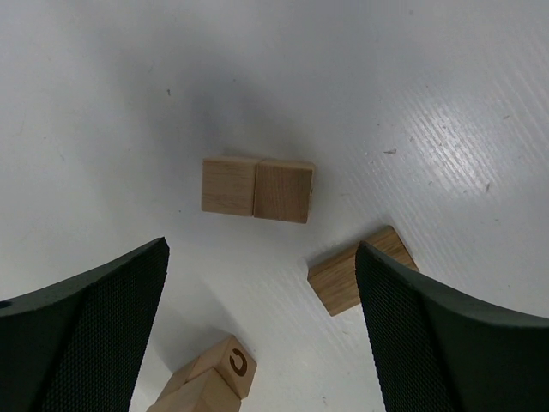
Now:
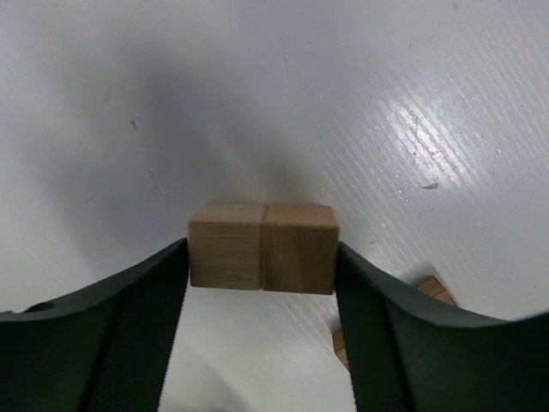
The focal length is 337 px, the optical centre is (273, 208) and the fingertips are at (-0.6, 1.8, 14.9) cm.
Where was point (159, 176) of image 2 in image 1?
[184, 132]
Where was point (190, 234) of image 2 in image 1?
[203, 170]
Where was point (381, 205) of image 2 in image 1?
[350, 164]
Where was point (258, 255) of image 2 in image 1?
[252, 188]
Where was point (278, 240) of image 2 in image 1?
[267, 178]
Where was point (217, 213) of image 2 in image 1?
[224, 157]
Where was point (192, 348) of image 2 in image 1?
[198, 273]
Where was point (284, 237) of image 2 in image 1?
[271, 175]
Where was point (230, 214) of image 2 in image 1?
[234, 159]
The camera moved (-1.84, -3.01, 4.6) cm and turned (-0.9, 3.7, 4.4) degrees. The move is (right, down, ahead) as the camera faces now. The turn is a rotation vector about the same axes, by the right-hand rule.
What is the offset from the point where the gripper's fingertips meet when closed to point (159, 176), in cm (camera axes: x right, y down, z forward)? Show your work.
Match in image 1: (184, 132)
Lens distortion: small
Without the rotation = (184, 132) rotated by (0.9, -3.7, -4.4) degrees = (154, 133)
Shift in y = 133 − 176 = -43 px
Pixels from centre = 133 − 208 = -75 px
Depth = (focal length × move down − pixels from centre × move ahead) / shift = (337 × (-3.01) − (-75) × 4.6) / (-43) = (-1014.37 − (-345)) / (-43) = -669.37 / (-43) = 15.6 cm
Right of the camera = (x − centre x) × depth / focal length = (159 − 273) × 15.6 / 337 = -5.3 cm
Down from the camera = (y − centre y) × depth / focal length = (176 − 208) × 15.6 / 337 = -1.5 cm
Offset = (right, down, depth) − fingertips = (-5.3, -1.5, 15.6) − (-0.6, 1.8, 14.9) = (-4.7, -3.3, 0.7) cm
Between the fingers? no
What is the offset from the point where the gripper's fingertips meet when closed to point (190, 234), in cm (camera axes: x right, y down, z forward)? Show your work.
Match in image 1: (203, 170)
Lens distortion: small
Without the rotation = (203, 170) rotated by (0.9, -3.7, -4.4) degrees = (177, 170)
Shift in y = 170 − 234 = -64 px
Pixels from centre = 170 − 208 = -38 px
Depth = (focal length × move down − pixels from centre × move ahead) / shift = (337 × (-3.01) − (-38) × 4.6) / (-64) = (-1014.37 − (-174.8)) / (-64) = -839.57 / (-64) = 13.1 cm
Right of the camera = (x − centre x) × depth / focal length = (190 − 273) × 13.1 / 337 = -3.2 cm
Down from the camera = (y − centre y) × depth / focal length = (234 − 208) × 13.1 / 337 = 1.0 cm
Offset = (right, down, depth) − fingertips = (-3.2, 1.0, 13.1) − (-0.6, 1.8, 14.9) = (-2.6, -0.8, -1.8) cm
Between the fingers? no
